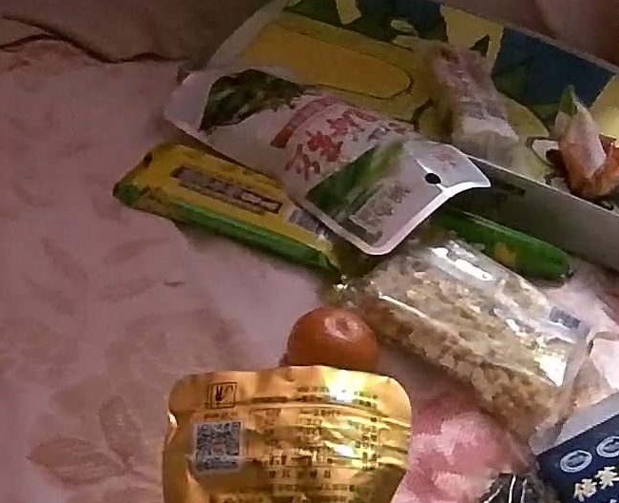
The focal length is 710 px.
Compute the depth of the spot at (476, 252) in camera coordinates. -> 32.1 centimeters.
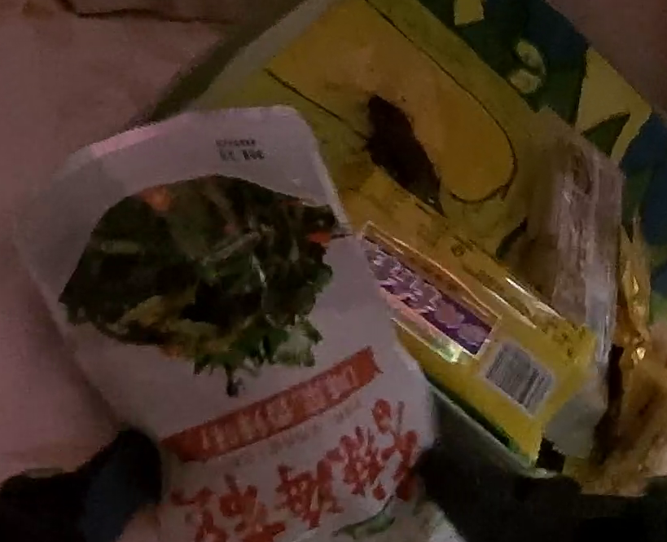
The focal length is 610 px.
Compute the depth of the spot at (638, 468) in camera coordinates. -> 19.8 centimeters.
